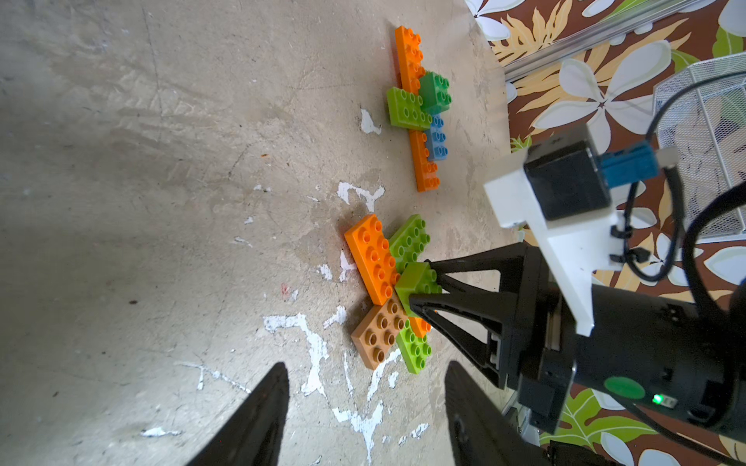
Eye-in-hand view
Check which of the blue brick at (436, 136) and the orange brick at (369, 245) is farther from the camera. blue brick
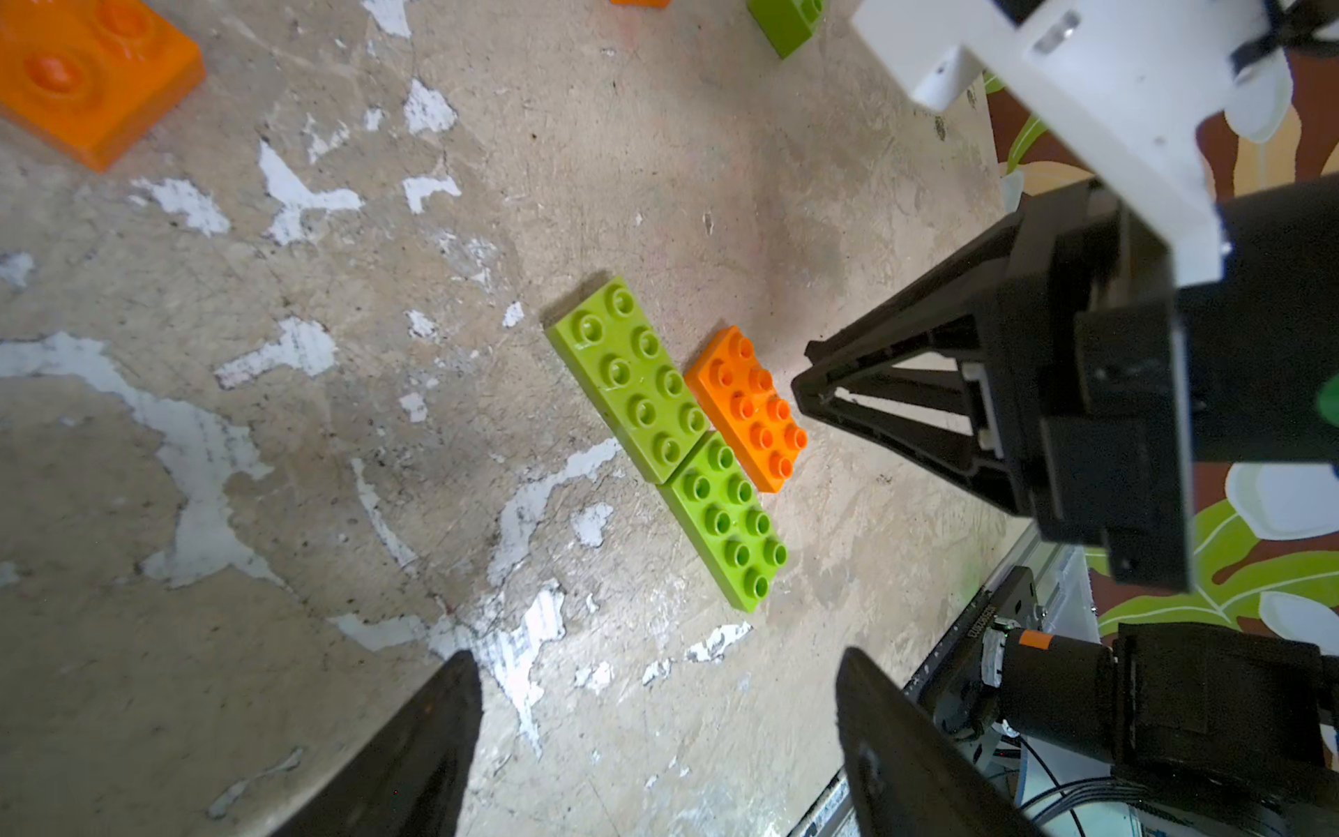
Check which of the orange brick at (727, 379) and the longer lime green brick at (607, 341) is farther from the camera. orange brick
